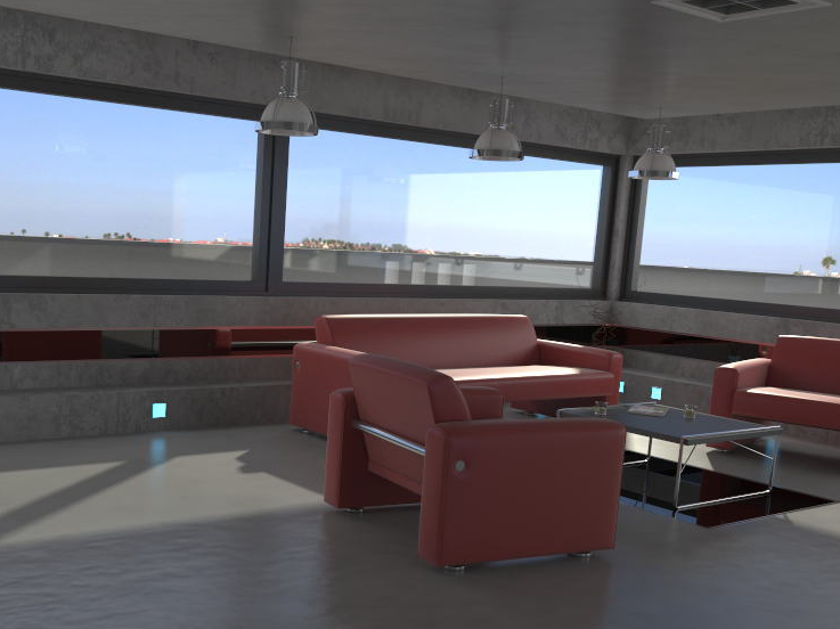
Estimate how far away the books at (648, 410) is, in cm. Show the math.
Edge pixels: (629, 407), (667, 411)
Physical span ≈ 26.1 cm
Span in pixels = √((667 − 629)² + (411 − 407)²) = 38 px
Focal length ≈ 1010 px
Distance from the camera = focal length × physical span / span in pixels = 1010 × 26.1 / 38 = 693.7 cm
